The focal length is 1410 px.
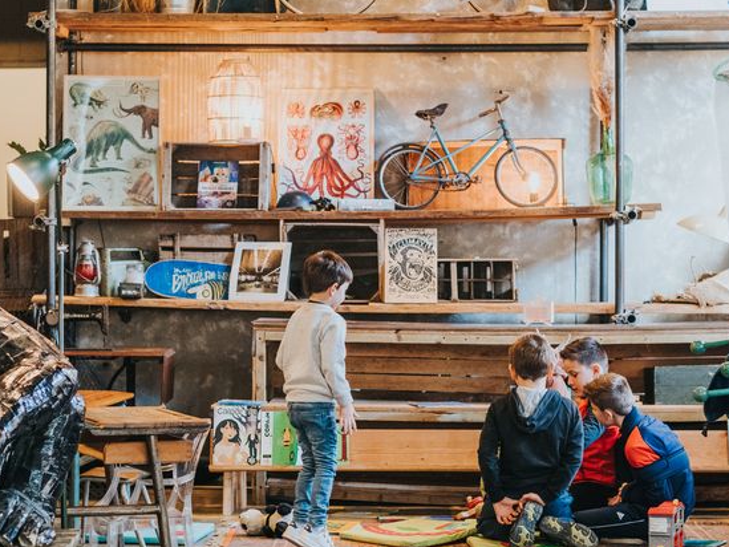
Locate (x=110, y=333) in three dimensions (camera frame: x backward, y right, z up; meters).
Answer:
(-7.70, -1.39, -0.33)

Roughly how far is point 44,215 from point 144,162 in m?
0.63

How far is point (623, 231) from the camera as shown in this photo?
23.5ft

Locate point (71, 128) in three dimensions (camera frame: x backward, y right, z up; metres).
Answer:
(-7.44, -1.56, 0.77)

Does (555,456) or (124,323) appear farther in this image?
(124,323)

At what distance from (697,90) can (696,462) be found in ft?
6.91

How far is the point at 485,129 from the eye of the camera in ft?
25.2

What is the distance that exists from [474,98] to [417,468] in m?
2.09

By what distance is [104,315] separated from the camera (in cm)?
754

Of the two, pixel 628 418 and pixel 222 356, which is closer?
pixel 628 418

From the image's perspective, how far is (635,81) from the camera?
7.76m

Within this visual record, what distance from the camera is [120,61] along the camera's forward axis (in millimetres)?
7615

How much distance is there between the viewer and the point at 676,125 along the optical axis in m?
7.76

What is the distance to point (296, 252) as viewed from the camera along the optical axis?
24.4 feet

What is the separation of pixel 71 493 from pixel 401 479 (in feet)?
7.44

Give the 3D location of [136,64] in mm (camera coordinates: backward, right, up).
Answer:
(-7614, -1244, 1139)

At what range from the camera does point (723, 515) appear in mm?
6978

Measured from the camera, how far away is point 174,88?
299 inches

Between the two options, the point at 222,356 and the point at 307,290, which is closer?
the point at 307,290

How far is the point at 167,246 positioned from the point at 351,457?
156 cm

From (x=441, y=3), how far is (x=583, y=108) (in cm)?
97
